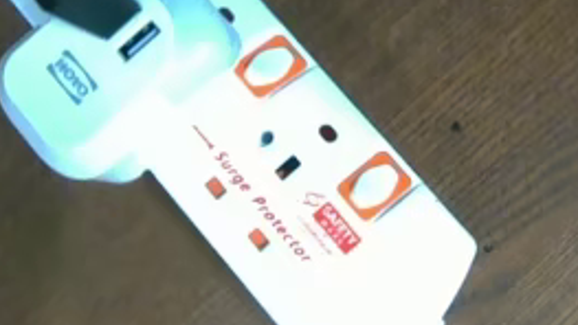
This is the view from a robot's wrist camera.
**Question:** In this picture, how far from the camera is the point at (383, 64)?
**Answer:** From the lens, the point at (383, 64) is about 10.4 inches away.

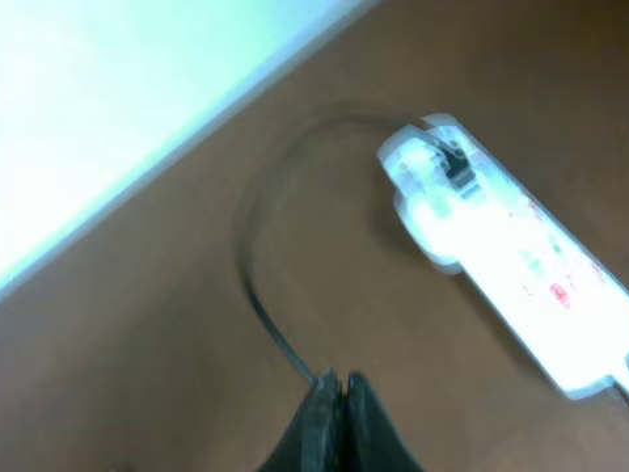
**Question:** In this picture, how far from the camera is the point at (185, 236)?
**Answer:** From the lens, the point at (185, 236) is about 17.0 inches away.

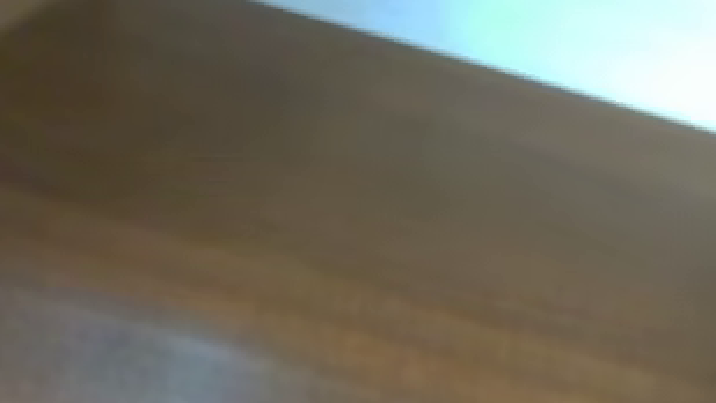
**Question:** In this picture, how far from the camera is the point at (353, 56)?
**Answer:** From the lens, the point at (353, 56) is about 35.0 inches away.

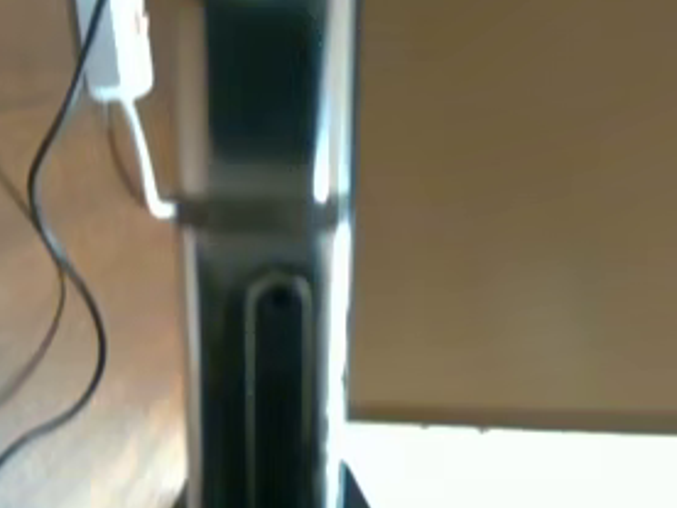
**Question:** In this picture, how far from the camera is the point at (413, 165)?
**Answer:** From the lens, the point at (413, 165) is about 35.3 inches away.

